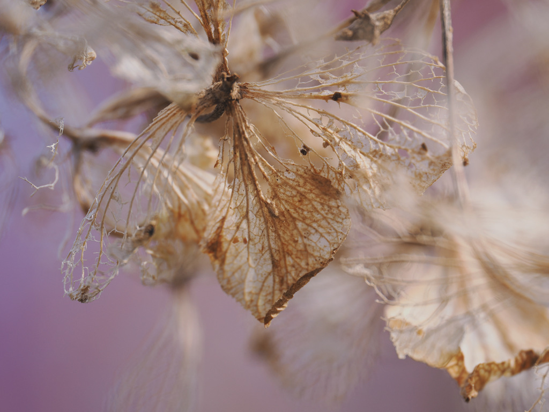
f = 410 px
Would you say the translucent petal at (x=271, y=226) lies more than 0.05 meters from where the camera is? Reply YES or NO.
NO
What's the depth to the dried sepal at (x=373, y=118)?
0.029 meters
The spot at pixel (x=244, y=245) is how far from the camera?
0.030 meters
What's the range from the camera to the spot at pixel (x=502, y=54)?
0.041 meters
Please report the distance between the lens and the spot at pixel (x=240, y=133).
0.027 meters
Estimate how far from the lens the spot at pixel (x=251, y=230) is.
0.029 meters
